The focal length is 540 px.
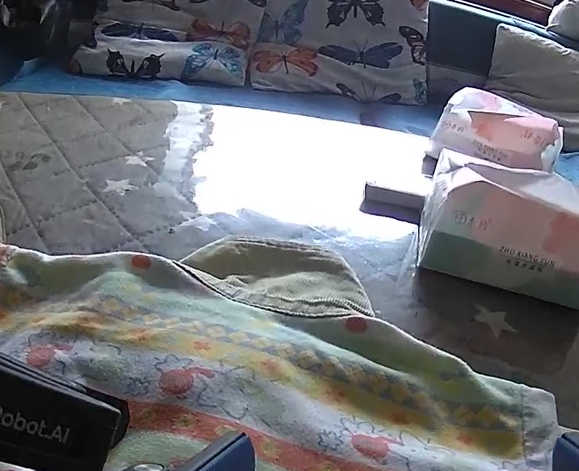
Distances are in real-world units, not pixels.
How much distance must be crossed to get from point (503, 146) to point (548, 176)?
0.485 ft

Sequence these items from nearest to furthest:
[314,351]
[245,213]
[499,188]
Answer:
[314,351] → [499,188] → [245,213]

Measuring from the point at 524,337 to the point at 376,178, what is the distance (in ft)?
0.569

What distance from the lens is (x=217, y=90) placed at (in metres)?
1.579

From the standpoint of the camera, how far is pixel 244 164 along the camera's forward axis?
0.431 metres

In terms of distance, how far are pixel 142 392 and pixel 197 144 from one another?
0.292 meters

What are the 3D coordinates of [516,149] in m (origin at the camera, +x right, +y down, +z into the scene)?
(0.197, -0.080, 0.448)

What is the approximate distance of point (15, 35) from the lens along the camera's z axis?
1335mm

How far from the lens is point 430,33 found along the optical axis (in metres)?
1.807

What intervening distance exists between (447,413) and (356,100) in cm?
158.3

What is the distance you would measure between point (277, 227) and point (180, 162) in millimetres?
115

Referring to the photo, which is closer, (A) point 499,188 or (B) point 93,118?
(A) point 499,188

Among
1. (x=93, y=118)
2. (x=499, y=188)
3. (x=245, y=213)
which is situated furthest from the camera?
(x=93, y=118)

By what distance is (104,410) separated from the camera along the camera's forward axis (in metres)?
0.117

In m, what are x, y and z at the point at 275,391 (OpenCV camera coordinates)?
(-0.006, 0.059, 0.202)

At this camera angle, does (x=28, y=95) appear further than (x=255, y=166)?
Yes

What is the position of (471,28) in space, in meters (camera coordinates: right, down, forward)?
(0.619, -0.769, 1.788)

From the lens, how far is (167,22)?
1.713m

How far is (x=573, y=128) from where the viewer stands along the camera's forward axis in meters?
1.652

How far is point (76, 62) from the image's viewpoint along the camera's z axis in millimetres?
1606

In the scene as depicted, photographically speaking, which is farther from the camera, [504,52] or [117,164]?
[504,52]

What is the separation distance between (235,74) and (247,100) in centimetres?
17.4

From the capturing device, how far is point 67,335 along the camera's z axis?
8.59 inches
